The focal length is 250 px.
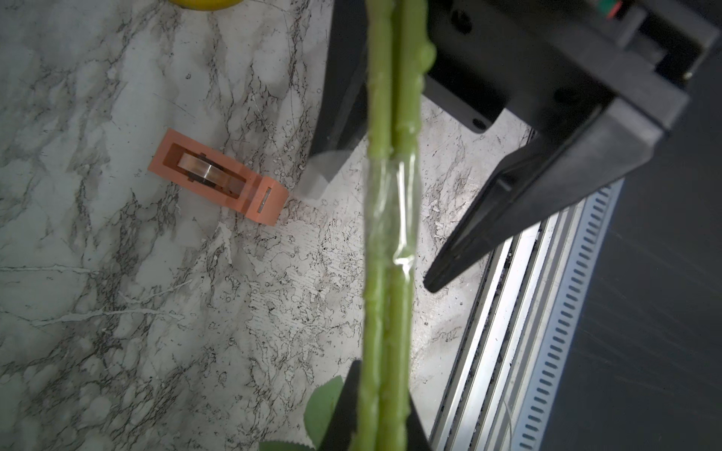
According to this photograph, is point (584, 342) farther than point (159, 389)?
Yes

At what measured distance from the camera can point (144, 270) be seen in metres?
0.28

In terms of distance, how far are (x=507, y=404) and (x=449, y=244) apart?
31.8cm

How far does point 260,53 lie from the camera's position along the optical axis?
0.991ft

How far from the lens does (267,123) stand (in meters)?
0.30

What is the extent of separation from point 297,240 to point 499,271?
10.01 inches

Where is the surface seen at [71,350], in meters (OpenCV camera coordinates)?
(-0.315, 0.119, 0.266)

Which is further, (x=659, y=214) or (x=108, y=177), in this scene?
(x=659, y=214)

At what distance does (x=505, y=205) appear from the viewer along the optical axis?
8.3 cm

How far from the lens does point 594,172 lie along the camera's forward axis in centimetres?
7.0

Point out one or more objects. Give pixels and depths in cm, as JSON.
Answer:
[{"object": "narrow salmon-orange plastic tape dispenser", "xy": [218, 180], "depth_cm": 24.3}]

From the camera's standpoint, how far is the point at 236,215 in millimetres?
291

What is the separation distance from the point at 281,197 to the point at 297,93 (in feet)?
0.41

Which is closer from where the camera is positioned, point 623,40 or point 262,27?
point 623,40

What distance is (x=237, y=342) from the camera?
0.28 m

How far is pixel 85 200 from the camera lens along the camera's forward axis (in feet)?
0.90

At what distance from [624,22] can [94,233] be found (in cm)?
42.2

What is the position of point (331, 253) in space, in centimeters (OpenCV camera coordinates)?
(-4.5, 2.6, 30.0)
